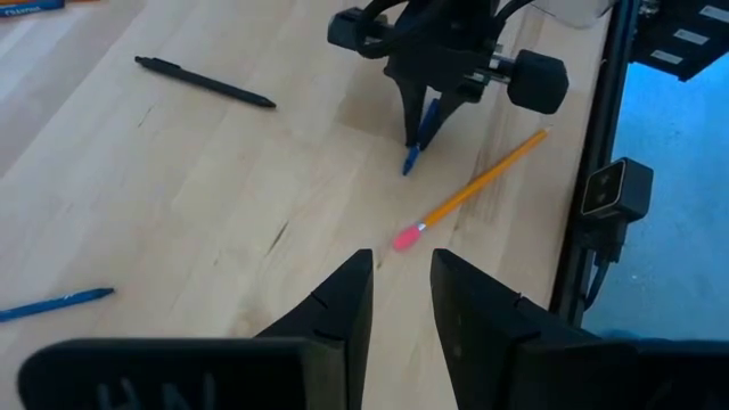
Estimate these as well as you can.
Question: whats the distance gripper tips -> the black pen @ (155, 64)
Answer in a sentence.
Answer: The black pen @ (155, 64) is located 0.365 m from the end effector's fingertips.

